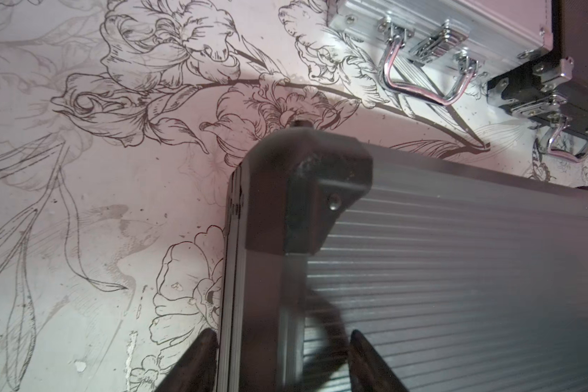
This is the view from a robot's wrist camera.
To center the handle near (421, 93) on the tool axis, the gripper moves 5.6 inches to the right and 3.0 inches up.
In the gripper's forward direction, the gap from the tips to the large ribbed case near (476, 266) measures 1.3 inches.
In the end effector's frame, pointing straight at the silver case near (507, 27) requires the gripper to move up.
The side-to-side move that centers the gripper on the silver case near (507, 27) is 7.6 inches to the right.
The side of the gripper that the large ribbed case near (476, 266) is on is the right.
